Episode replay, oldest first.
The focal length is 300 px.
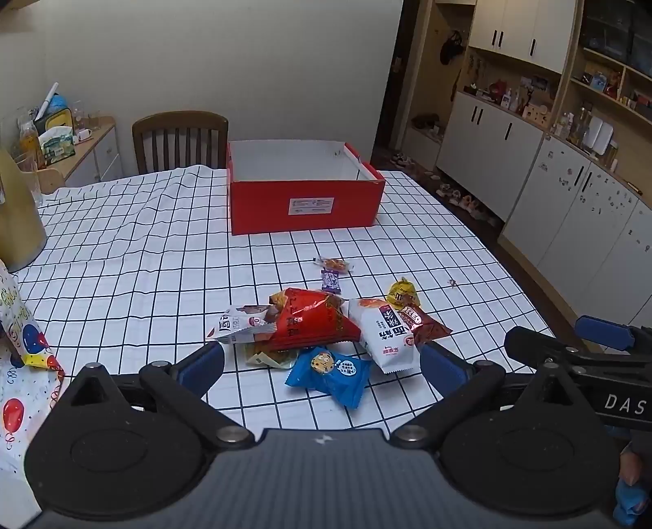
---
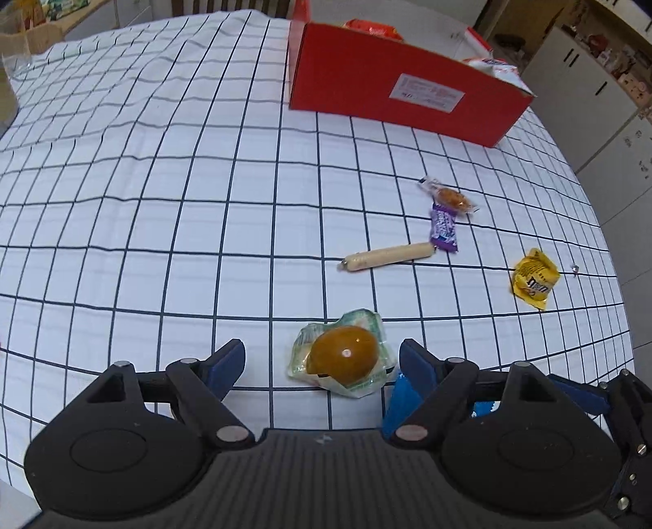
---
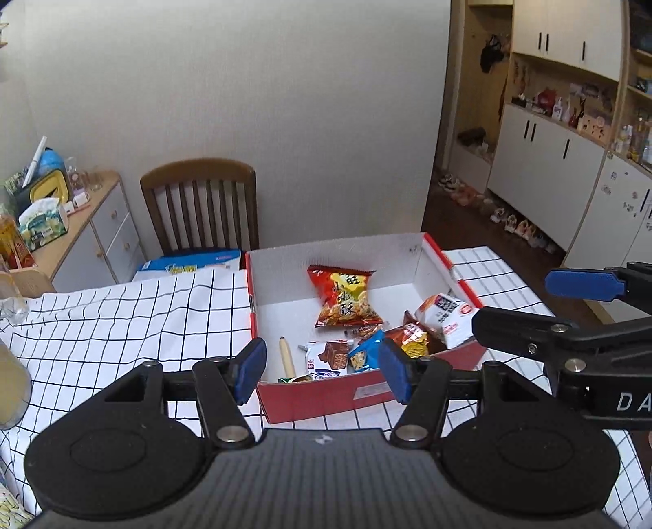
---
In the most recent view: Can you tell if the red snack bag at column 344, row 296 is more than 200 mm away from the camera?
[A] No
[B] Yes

[B]

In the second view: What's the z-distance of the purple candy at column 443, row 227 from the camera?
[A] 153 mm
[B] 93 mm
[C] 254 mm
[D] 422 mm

[C]

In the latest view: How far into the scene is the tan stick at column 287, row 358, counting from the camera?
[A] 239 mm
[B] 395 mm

[B]

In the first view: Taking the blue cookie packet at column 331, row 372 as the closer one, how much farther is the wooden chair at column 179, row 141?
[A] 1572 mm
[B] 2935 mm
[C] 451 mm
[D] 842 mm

[D]

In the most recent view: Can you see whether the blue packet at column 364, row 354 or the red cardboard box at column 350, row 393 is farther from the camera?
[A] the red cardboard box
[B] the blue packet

[B]

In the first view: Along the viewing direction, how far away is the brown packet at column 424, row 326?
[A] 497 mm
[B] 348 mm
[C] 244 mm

[B]

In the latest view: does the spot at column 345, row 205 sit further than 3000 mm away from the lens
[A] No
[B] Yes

[A]

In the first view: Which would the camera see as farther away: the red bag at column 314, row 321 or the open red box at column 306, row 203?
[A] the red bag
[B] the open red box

[B]

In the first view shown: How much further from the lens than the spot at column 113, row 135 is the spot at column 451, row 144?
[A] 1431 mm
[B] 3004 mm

[A]

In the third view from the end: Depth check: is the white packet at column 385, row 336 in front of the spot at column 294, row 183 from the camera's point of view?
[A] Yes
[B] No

[A]

